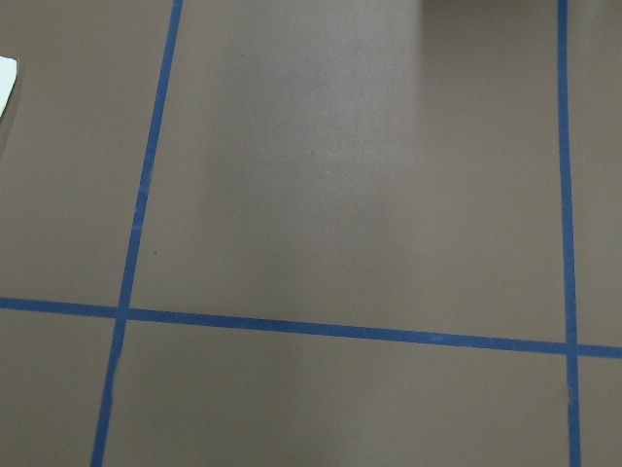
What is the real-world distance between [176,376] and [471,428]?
0.258m

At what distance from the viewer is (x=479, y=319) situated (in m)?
0.403

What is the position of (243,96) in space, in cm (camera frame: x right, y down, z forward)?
(-6.8, -13.4, 44.6)

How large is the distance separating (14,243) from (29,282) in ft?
0.133

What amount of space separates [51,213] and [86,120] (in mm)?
97

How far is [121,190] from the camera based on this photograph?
0.425 m

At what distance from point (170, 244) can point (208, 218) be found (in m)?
0.042

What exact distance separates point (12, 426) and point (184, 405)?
0.147m

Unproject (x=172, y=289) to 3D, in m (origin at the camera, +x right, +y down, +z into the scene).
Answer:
(-0.126, 0.052, 0.406)

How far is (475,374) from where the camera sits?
1.290 feet

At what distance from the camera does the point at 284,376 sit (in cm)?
39.1

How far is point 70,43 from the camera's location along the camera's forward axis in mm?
457

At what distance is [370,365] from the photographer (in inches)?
15.50

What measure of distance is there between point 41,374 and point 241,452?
187 millimetres

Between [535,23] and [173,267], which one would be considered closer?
[173,267]

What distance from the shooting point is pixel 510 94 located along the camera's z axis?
0.449 m

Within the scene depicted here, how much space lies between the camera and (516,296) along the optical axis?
1.337ft

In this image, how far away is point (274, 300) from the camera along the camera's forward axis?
1.328 feet

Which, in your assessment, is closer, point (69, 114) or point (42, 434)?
point (42, 434)

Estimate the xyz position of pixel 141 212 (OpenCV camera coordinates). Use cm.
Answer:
(-16.0, -1.8, 42.1)

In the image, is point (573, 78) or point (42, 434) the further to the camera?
point (573, 78)
